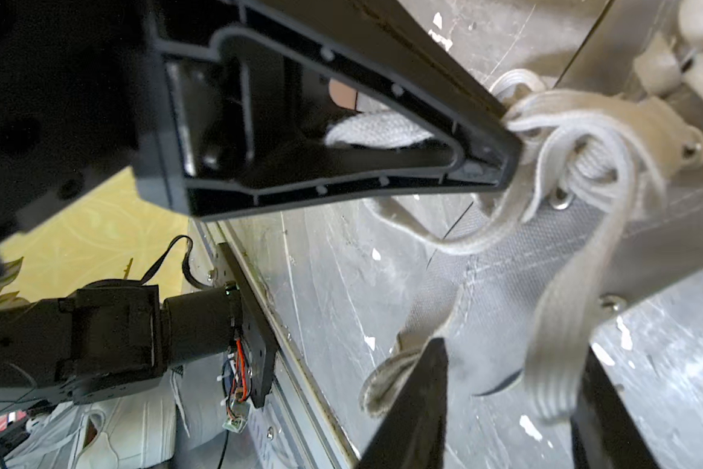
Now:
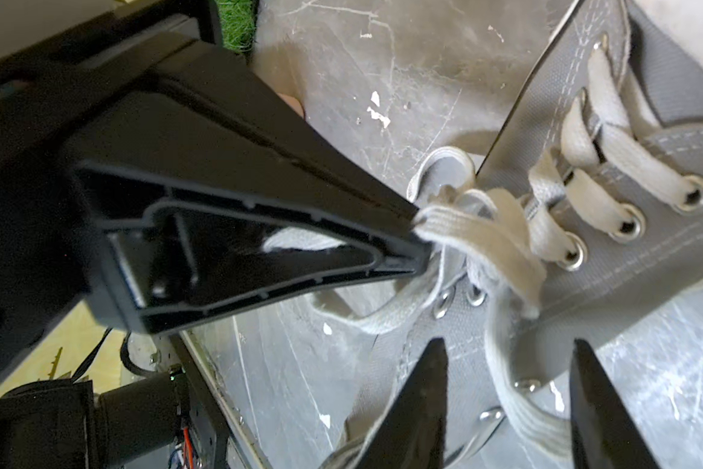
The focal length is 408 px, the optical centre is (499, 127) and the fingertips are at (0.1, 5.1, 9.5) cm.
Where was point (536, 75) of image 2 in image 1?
out of view
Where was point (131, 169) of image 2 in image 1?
out of view
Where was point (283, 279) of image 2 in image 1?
[345, 173]
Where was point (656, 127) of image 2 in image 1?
out of view
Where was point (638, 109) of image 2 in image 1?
out of view
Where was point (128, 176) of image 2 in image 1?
out of view
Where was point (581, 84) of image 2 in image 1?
out of view
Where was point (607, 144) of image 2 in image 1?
out of view
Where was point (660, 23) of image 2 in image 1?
out of view
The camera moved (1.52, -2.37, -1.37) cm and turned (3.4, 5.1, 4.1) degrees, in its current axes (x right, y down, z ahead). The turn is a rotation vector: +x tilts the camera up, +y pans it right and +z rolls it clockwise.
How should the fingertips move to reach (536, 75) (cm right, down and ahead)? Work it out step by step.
Same point in image 1: out of view, so can't triangulate
Depth by eye ≈ 14.4 cm
Right of the camera = (x - centre x) × depth / focal length = (536 - 499) × 14.4 / 408 = 1.3 cm
Down from the camera = (y - centre y) × depth / focal length = (75 - 127) × 14.4 / 408 = -1.8 cm
From the fingertips = (right, down, depth) - fingertips = (1.3, -1.8, 14.4) - (0.1, 5.1, 9.5) = (1.2, -6.9, 4.9) cm
Is that point where the fingertips would close? no
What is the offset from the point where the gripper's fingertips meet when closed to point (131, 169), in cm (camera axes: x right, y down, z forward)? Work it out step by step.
Same point in image 1: out of view, so can't triangulate
Depth by eye ≈ 8.4 cm
Right of the camera = (x - centre x) × depth / focal length = (131 - 499) × 8.4 / 408 = -7.6 cm
Down from the camera = (y - centre y) × depth / focal length = (169 - 127) × 8.4 / 408 = 0.9 cm
From the fingertips = (right, down, depth) - fingertips = (-7.6, 0.9, 8.4) - (0.1, 5.1, 9.5) = (-7.7, -4.2, -1.1) cm
Is that point where the fingertips would close? no
